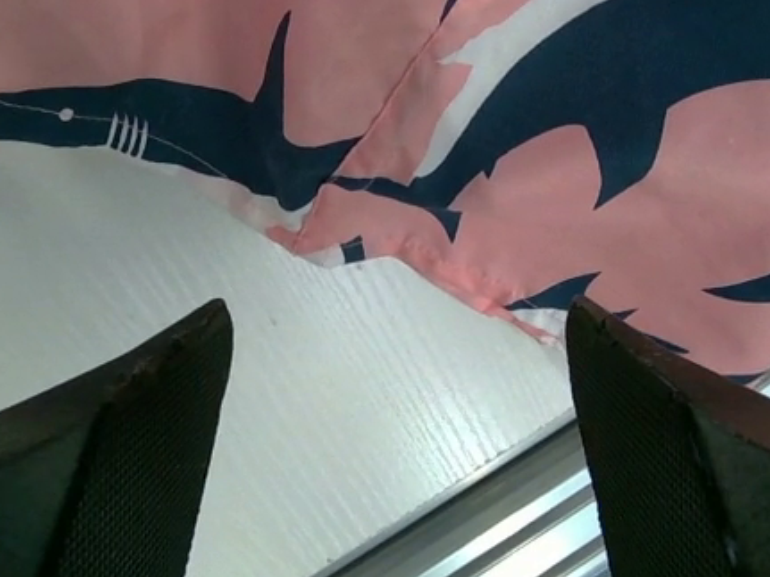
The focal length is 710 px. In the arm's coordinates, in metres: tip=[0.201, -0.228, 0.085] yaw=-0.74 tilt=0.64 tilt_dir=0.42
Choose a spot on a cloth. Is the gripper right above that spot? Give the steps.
Cloth: at (515, 43)
Spot straight below the gripper: (329, 214)
Gap right in the picture ≈ 0.060 m
Gap up in the picture ≈ 0.050 m
Picture right, in the arm's axes = (cos(yaw), sin(yaw)) = (cos(-0.74), sin(-0.74)) = (0.738, -0.674)
Picture up, in the arm's axes = (-sin(yaw), cos(yaw)) = (0.674, 0.738)
Move = gap right × picture right + gap up × picture up = 0.060 × (0.738, -0.674) + 0.050 × (0.674, 0.738) = (0.078, -0.004) m
Goal = tip + move = (0.201, -0.228) + (0.078, -0.004) = (0.279, -0.232) m
Length of the move = √(0.078² + (-0.004)²) = 0.078 m
Lined up (within 0.02 m)? 0.078 ≥ 0.02, so no
